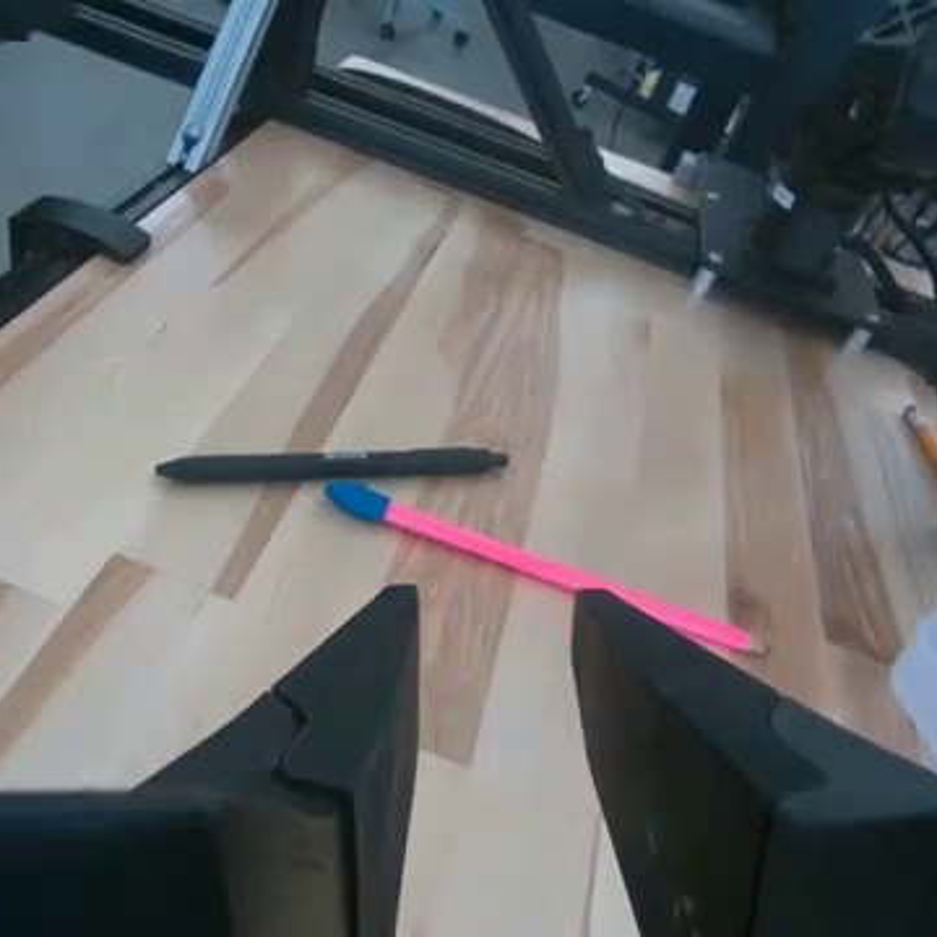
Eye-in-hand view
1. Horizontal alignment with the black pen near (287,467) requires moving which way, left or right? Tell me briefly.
My answer: left.
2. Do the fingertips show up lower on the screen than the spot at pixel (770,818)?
No.
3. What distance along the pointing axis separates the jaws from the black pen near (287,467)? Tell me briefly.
8.2 inches.
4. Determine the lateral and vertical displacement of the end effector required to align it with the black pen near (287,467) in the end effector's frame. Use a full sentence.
It's 2.4 inches left and 2.2 inches down in the gripper's frame.
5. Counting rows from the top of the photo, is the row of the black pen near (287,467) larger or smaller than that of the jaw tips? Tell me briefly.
The row number is smaller for the black pen near (287,467).
